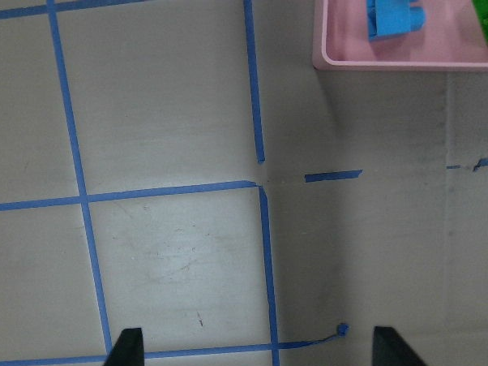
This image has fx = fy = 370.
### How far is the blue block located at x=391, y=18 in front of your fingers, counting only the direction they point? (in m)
0.285 m

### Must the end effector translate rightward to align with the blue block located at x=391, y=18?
yep

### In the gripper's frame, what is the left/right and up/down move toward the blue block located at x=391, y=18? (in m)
0.169 m right; 0.229 m up

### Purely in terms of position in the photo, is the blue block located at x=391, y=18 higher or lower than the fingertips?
higher

